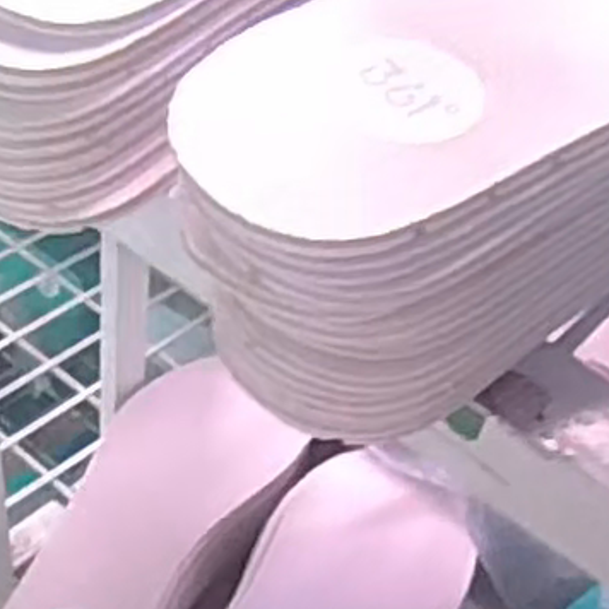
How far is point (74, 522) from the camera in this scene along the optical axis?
18.51 inches

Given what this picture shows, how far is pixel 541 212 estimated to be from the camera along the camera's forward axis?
7.78 inches

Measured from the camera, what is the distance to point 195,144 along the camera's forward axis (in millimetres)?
184

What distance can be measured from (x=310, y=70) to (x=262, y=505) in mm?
310

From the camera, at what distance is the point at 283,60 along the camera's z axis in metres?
0.20

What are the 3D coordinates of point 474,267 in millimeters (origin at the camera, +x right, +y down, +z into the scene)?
(28, -6, 193)

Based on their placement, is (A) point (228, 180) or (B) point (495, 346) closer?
(A) point (228, 180)

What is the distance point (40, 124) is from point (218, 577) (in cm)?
27.5

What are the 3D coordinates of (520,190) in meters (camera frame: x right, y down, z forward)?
(0.035, -0.018, 0.191)

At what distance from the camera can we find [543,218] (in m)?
0.20

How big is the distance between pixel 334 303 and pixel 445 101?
40 millimetres

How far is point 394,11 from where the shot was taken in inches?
8.33

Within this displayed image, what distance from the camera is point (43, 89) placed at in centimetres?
22.5

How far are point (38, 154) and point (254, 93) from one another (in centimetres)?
6.1

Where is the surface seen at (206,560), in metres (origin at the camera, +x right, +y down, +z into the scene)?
(-0.040, 0.104, 0.462)

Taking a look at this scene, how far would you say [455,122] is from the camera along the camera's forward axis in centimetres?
19.5

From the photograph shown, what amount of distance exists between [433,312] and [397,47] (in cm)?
4.8

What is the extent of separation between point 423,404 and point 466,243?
3.2 cm

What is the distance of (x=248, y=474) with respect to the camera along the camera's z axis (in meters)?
0.49

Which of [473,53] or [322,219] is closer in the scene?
[322,219]
